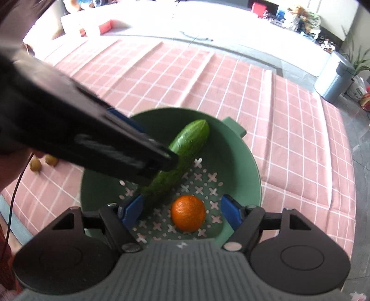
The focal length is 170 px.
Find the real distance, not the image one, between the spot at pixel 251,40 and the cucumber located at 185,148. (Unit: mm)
1528 mm

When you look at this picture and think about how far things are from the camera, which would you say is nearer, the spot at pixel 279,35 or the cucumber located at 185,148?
the cucumber located at 185,148

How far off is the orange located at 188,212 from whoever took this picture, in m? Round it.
0.18 m

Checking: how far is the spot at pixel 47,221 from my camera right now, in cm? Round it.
20 cm

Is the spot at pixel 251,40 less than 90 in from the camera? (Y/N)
Y

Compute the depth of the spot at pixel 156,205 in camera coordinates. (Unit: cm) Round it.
21 cm

